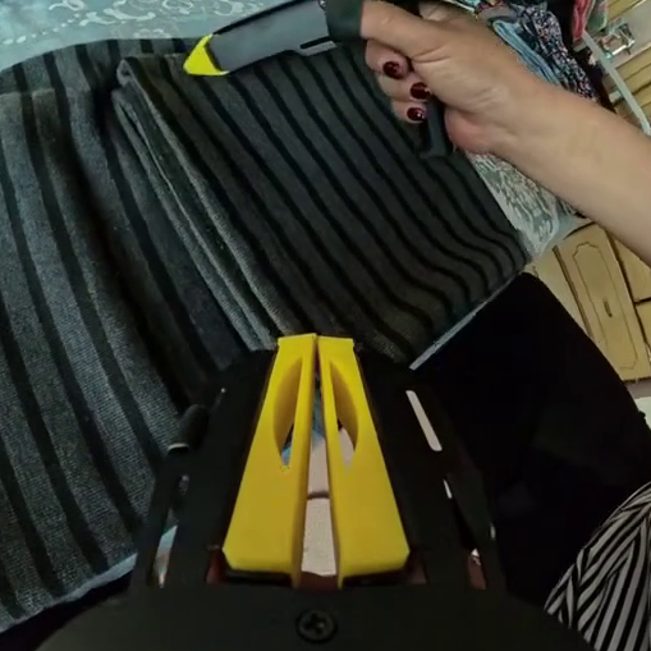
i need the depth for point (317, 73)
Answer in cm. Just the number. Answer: 34.2
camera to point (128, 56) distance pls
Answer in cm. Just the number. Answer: 25.6
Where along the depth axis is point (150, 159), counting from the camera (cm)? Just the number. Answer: 25.7
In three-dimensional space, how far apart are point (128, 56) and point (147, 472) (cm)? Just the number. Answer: 36.2
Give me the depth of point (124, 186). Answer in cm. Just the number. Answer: 25.3
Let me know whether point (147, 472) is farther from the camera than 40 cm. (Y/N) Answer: N
